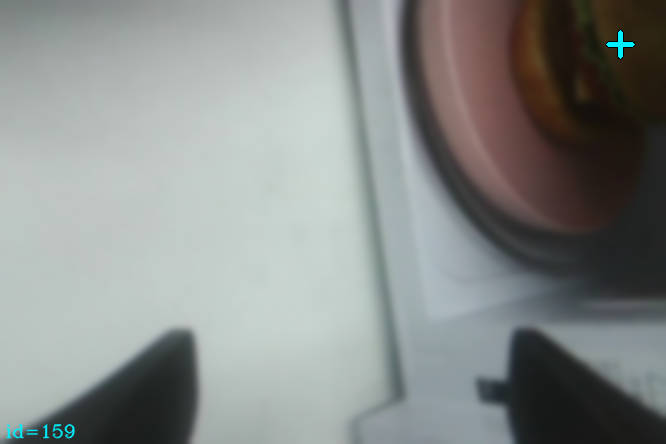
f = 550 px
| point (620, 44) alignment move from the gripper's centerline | 14.5 centimetres right / 5.5 centimetres up. |
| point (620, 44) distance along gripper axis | 20.6 centimetres. |
